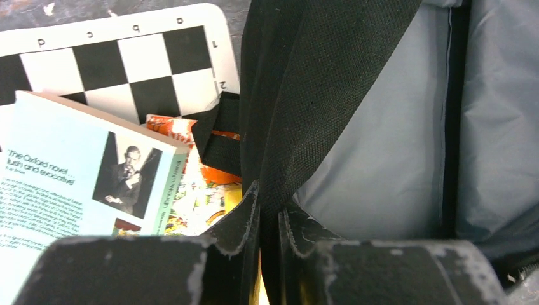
<question>After exchanging the two side halves of this picture, would the right half contain the part of the chessboard at (137, 65)?</question>
<answer>Yes</answer>
<question>Where would you grab the chessboard at (137, 65), its left or right side, to pull it in toward the middle of the image?</question>
<answer>Right</answer>
